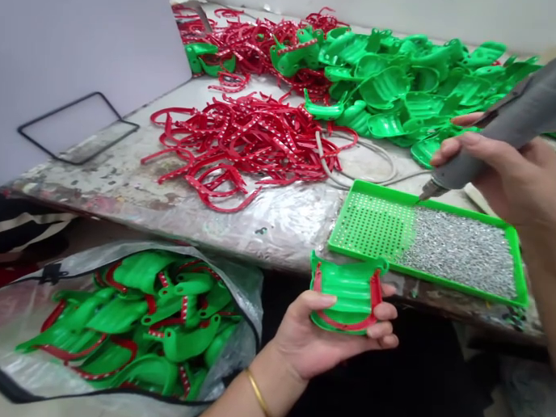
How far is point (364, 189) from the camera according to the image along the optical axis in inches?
15.60

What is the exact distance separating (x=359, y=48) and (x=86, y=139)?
2.106 feet

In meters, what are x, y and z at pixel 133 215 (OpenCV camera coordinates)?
(-0.209, 0.011, 0.395)

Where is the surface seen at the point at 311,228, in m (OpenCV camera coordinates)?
(0.052, 0.038, 0.388)

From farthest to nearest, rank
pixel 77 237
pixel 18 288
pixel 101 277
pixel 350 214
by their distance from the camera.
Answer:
1. pixel 77 237
2. pixel 101 277
3. pixel 18 288
4. pixel 350 214

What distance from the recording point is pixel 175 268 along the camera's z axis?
54.2cm

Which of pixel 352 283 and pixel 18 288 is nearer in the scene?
pixel 352 283

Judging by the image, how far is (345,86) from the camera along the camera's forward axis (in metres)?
0.531

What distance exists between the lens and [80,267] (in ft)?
1.602

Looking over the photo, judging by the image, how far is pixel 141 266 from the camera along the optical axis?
1.681ft

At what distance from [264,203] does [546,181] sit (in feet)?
1.060

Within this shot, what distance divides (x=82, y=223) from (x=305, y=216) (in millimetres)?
956

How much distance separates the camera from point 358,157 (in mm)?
472

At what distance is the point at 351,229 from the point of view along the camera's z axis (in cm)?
37.8

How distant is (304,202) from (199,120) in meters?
0.291

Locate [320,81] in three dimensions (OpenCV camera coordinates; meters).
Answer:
(0.103, -0.408, 0.555)

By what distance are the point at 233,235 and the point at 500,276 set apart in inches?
14.28

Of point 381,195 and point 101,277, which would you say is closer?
point 381,195

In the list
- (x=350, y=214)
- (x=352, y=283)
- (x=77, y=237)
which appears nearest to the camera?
(x=352, y=283)

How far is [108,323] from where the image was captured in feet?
1.606

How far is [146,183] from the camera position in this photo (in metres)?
0.426

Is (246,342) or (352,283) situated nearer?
(352,283)

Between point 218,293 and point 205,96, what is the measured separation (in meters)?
0.558
